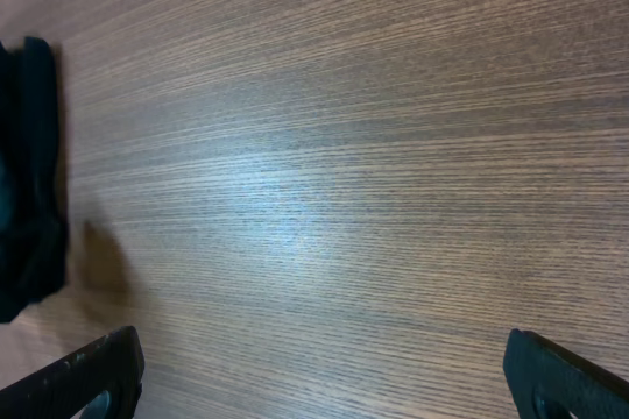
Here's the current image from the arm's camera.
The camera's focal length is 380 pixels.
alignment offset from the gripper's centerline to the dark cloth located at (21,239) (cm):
left 25.3, down 7.7
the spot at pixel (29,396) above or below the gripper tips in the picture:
below
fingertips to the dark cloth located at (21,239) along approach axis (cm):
19.2
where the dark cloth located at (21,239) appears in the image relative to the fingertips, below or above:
above
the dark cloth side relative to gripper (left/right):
left
